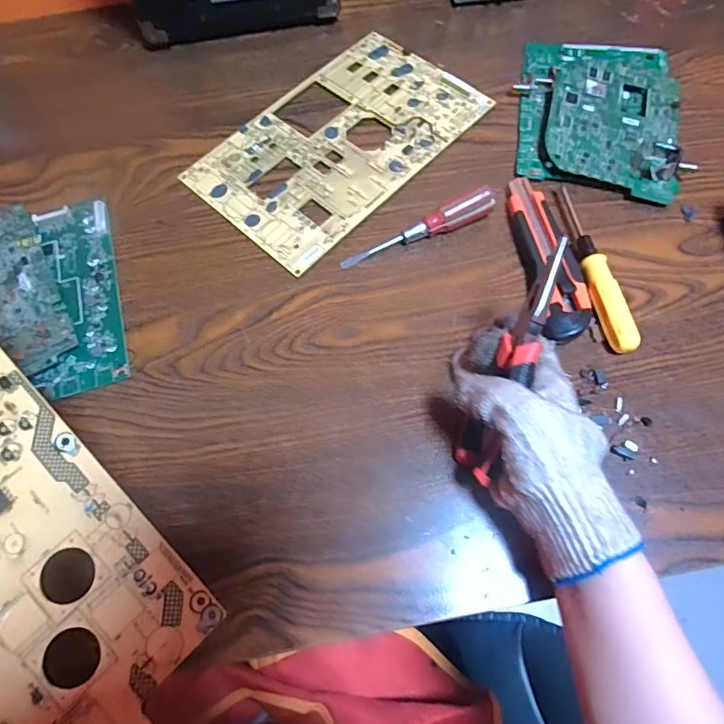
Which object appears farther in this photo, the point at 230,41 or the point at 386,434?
the point at 230,41

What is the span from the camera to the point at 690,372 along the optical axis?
0.36 m

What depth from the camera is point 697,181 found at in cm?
42.4

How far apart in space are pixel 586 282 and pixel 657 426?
120 mm

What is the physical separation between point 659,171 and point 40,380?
54.2 centimetres

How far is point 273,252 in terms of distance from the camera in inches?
16.17

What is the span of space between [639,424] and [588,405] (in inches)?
1.46

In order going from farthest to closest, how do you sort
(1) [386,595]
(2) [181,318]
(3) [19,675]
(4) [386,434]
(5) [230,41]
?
(5) [230,41], (2) [181,318], (4) [386,434], (1) [386,595], (3) [19,675]

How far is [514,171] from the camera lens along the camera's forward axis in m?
0.43

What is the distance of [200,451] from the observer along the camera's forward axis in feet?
1.15

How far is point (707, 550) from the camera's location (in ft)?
1.04

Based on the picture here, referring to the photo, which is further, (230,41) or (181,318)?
(230,41)

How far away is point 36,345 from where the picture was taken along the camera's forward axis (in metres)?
0.37

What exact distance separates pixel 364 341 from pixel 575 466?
182 millimetres

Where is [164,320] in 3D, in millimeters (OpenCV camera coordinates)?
(-165, -35, 393)

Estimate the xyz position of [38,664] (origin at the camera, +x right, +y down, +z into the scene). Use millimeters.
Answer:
(-142, 133, 207)

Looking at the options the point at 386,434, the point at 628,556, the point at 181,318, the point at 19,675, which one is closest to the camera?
the point at 19,675

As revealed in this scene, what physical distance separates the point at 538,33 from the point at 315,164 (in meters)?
0.29

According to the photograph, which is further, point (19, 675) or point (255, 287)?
point (255, 287)

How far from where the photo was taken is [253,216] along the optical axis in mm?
424

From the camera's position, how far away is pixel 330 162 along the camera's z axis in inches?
17.41

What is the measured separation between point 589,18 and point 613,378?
41.0 cm

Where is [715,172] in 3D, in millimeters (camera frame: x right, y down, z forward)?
(318, -171, 426)
